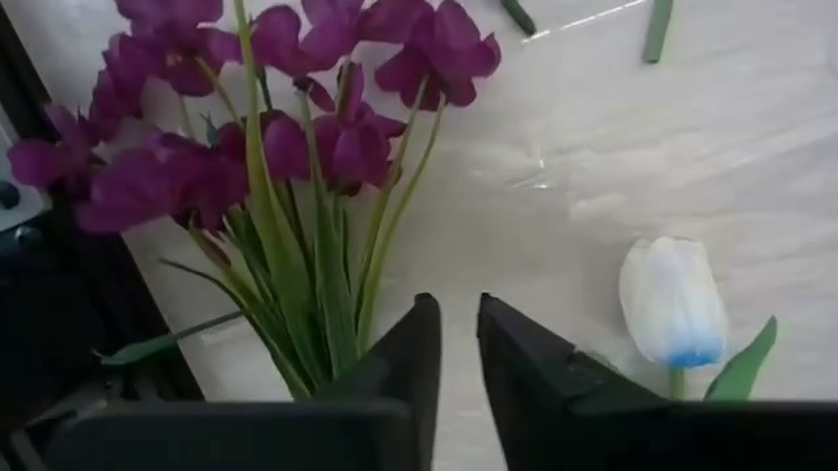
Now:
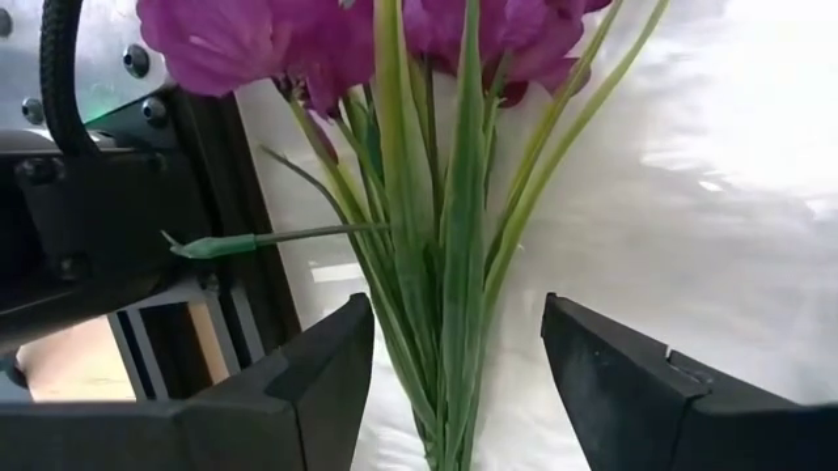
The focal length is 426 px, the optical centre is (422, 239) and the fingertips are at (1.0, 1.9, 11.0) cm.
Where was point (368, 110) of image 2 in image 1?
[244, 217]
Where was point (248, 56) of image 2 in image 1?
[151, 205]
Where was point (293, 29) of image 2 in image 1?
[186, 182]
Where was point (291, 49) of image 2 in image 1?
[184, 194]
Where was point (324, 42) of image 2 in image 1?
[209, 185]
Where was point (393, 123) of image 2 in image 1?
[271, 233]
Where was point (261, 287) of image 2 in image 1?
[163, 378]
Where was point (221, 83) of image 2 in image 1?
[125, 223]
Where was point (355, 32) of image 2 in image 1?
[231, 172]
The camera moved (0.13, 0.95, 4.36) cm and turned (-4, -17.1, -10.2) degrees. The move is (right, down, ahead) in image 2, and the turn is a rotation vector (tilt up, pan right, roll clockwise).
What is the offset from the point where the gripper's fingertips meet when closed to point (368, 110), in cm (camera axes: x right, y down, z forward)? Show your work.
Same point in image 1: (244, 217)
Lens distortion: small
With the camera's turn undone = (244, 217) rotated by (4, 17.1, 10.2) degrees = (388, 171)
Parallax in y = 171 - 110 = 61 px
Pixels from centre = 171 - 239 = -68 px
Depth = (focal length * move down - pixels from centre * move ahead) / parallax = (426 * 0.95 - (-68) * 4.36) / 61 = (404.7 - (-296.48)) / 61 = 701.18 / 61 = 11.5 cm
Right of the camera = (x - centre x) * depth / focal length = (368 - 422) * 11.5 / 426 = -1.5 cm
Down from the camera = (y - centre y) * depth / focal length = (110 - 239) * 11.5 / 426 = -3.5 cm
From the fingertips = (right, down, depth) - fingertips = (-1.5, -3.5, 11.5) - (1.0, 1.9, 11.0) = (-2.5, -5.4, 0.5) cm
Between the fingers? no
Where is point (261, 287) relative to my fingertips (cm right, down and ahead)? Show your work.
Same point in image 1: (163, 378)
Lens distortion: small
With the camera's turn undone = (163, 378) rotated by (4, 17.1, 10.2) degrees = (302, 300)
Parallax in x = 302 - 261 = 41 px
Pixels from centre = 302 - 422 = -120 px
Depth = (focal length * move right - pixels from centre * move ahead) / parallax = (426 * 0.13 - (-120) * 4.36) / 41 = (55.38 - (-523.2)) / 41 = 578.58 / 41 = 14.1 cm
Right of the camera = (x - centre x) * depth / focal length = (261 - 422) * 14.1 / 426 = -5.3 cm
Down from the camera = (y - centre y) * depth / focal length = (287 - 239) * 14.1 / 426 = 1.6 cm
From the fingertips = (right, down, depth) - fingertips = (-5.3, 1.6, 14.1) - (1.0, 1.9, 11.0) = (-6.3, -0.3, 3.1) cm
Between the fingers? no
